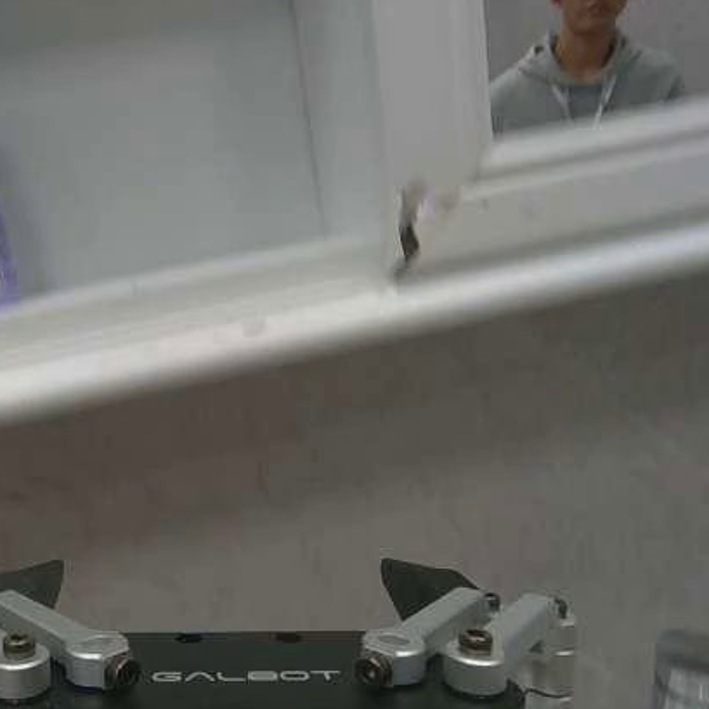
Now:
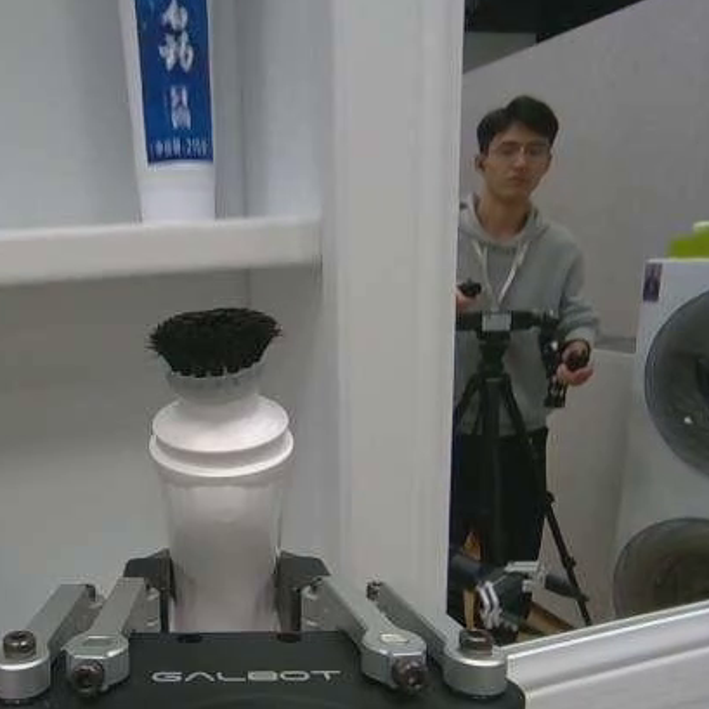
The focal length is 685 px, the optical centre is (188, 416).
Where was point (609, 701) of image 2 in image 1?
[689, 176]
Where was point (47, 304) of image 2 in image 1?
out of view
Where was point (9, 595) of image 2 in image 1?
[82, 193]
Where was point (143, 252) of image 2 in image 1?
out of view
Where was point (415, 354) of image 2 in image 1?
out of view
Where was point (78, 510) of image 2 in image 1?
[137, 103]
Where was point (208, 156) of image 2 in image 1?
out of view
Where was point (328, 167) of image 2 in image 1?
out of view
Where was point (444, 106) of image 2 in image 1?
out of view
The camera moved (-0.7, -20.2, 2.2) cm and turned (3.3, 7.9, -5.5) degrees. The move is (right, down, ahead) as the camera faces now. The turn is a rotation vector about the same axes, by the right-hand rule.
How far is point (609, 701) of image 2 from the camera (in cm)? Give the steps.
Same point in image 1: (689, 176)
Lens distortion: small
Corrected for the turn = (689, 176) rotated by (-3.3, -7.9, 5.5) degrees = (567, 277)
Shift in y = 277 - 701 = -424 px
Pixels from centre = 277 - 416 = -139 px
Depth = (focal length * move down - pixels from centre * move ahead) / shift = (685 * (-20.2) - (-139) * 2.2) / (-424) = (-13837 - (-305.8)) / (-424) = -13531.2 / (-424) = 31.9 cm
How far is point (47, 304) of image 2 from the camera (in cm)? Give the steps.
Same point in image 1: out of view, so can't triangulate
Estimated depth: about 32.6 cm
